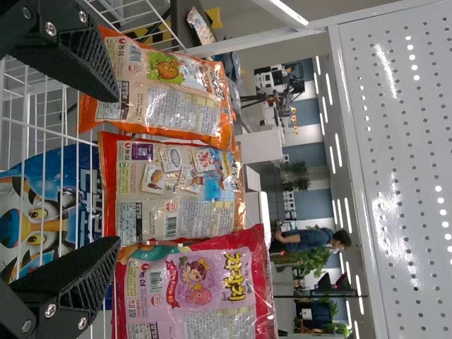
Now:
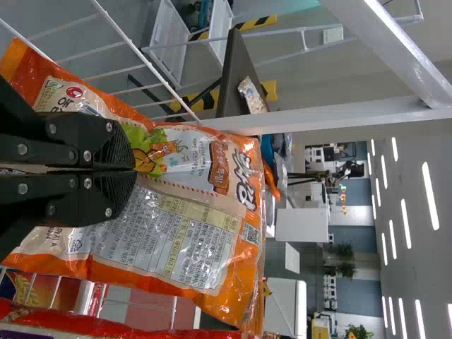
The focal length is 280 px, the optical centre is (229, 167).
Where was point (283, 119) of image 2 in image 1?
[230, 43]
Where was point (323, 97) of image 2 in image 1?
[264, 20]
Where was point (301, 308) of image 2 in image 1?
[264, 213]
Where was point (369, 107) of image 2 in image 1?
[271, 32]
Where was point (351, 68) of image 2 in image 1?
out of view
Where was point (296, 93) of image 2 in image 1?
[239, 19]
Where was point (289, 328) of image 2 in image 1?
hidden
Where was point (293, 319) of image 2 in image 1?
[259, 222]
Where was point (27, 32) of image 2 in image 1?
out of view
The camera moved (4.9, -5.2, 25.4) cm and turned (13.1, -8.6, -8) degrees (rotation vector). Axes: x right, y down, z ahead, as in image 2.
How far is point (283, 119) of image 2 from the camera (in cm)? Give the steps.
Same point in image 1: (230, 43)
Lens distortion: small
Without the rotation = (230, 43) rotated by (-13.1, 8.6, 8) degrees = (283, 116)
Parallax in y = 116 − 119 = -3 px, too small to triangulate
Estimated depth ≈ 25.2 cm
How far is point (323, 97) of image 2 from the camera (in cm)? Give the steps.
Same point in image 1: (264, 20)
Lens distortion: small
Without the rotation = (264, 20) rotated by (-13.1, 8.6, 8) degrees = (318, 99)
Parallax in x = 318 − 323 = -5 px, too small to triangulate
Estimated depth ≈ 176.8 cm
